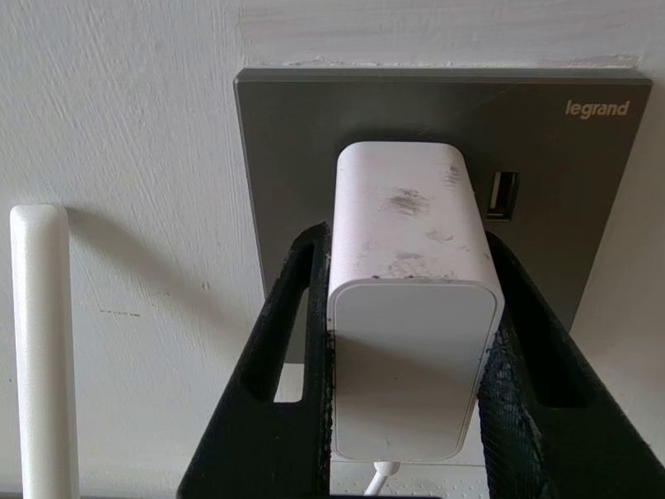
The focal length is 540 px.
<question>I'd like the distance from the camera to the dark grey socket at <566, 209>. Use cm.</question>
<answer>Looks like 12.8 centimetres.</answer>
<question>I'm wondering how far the dark grey socket at <566, 209> is from the spot at <615, 314>. Use cm.</question>
<answer>It comes to 4.8 centimetres.</answer>
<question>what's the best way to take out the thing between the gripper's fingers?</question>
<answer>grip its sides, pull straight out</answer>
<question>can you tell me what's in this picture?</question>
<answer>a black gripper is around a scuffed white power adapter plugged into a dark grey legrand wall socket, with a white stick-like object off to the left.</answer>
<question>What's the depth to the spot at <631, 7>? Use cm.</question>
<answer>Close to 10.7 centimetres.</answer>
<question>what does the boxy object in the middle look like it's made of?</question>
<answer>hard plastic</answer>
